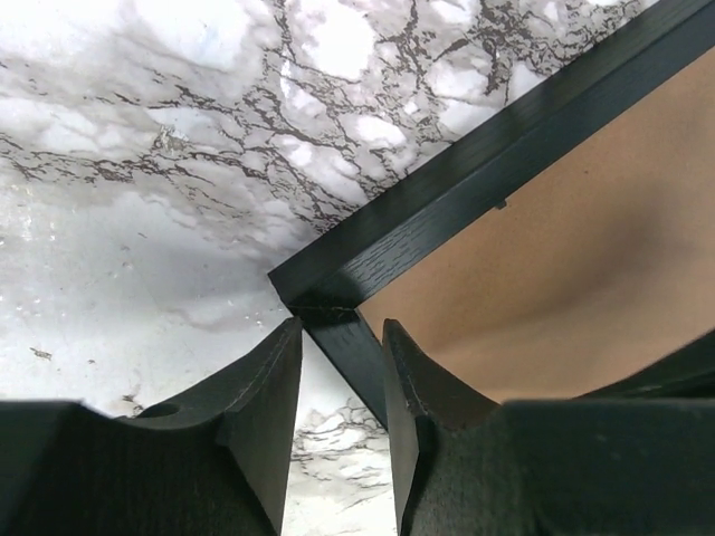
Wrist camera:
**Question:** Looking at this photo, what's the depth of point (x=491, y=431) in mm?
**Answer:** 39mm.

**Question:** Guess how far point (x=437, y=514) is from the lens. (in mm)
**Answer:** 62mm.

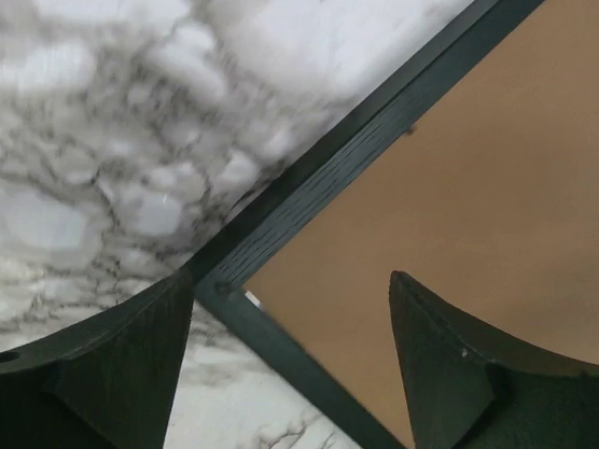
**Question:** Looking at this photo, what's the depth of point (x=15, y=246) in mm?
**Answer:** 180mm.

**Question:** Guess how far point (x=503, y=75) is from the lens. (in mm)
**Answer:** 238mm.

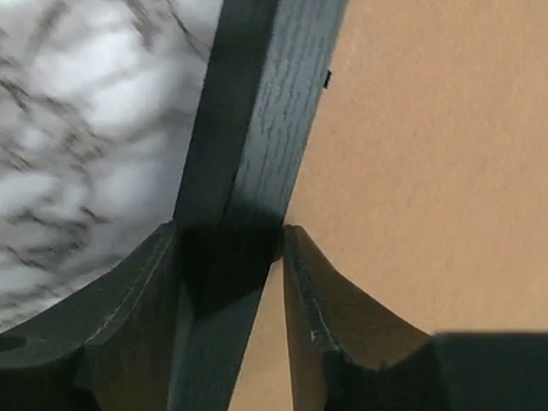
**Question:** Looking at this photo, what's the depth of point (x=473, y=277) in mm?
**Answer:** 244mm.

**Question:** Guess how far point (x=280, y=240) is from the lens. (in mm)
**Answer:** 150mm.

